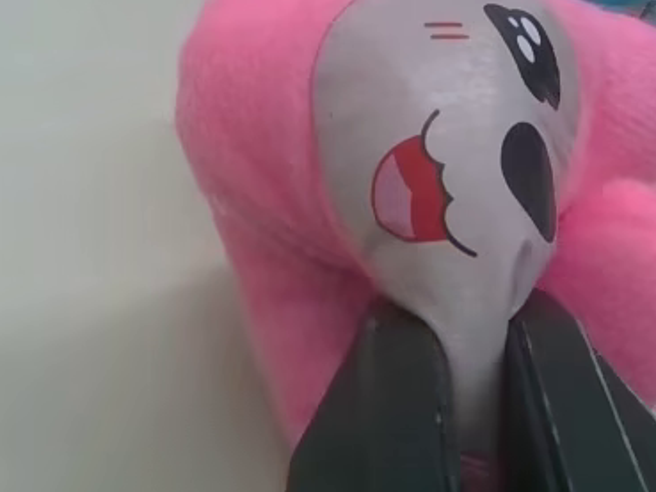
Q: How far does point x=536, y=162 lie from the point of view of this shot?
A: The depth is 8.2 centimetres.
Q: How far does point x=415, y=416 lie from the point of view of this shot?
A: The depth is 6.3 centimetres.
Q: How far does point x=235, y=183 lie from the point of view of this shot?
A: The depth is 9.7 centimetres.
Q: How far does point x=617, y=382 lie from the point of view of this shot?
A: The depth is 6.6 centimetres.
Q: How far does point x=315, y=103 lie from the point of view of this shot?
A: The depth is 8.5 centimetres.
